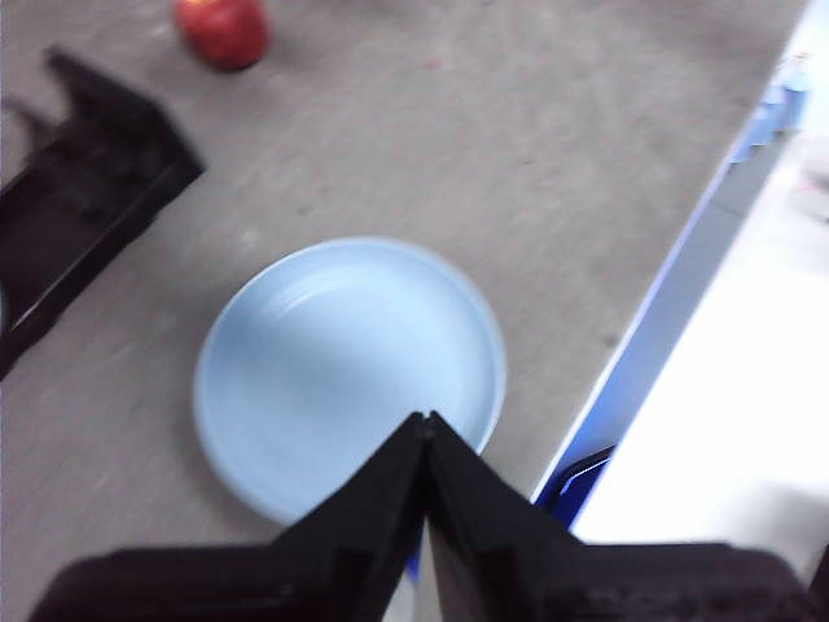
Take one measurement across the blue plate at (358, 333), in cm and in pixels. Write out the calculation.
Real span ≈ 20.2 cm
Edges: (196, 425), (489, 312)
Apparent span = √((489 − 196)² + (425 − 312)²) = 314 px
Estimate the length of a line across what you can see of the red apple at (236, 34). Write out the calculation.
Real span ≈ 6.9 cm
Edges: (184, 34), (267, 34)
Apparent span = 267 − 184 = 83 px
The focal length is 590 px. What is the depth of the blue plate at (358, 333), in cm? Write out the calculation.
Depth = focal length × real span ÷ apparent span = 590 × 20.2 ÷ 314 = 38.0 cm
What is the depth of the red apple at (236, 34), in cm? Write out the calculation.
Depth = focal length × real span ÷ apparent span = 590 × 6.9 ÷ 83 = 49.0 cm
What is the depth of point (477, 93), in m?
0.506
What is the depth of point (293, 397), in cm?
39.8
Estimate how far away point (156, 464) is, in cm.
39.1
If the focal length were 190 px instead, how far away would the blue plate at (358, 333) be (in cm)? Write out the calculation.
Depth = focal length × real span ÷ apparent span = 190 × 20.2 ÷ 314 = 12.2 cm
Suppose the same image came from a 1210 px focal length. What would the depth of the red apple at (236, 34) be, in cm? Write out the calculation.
Depth = focal length × real span ÷ apparent span = 1210 × 6.9 ÷ 83 = 100.6 cm
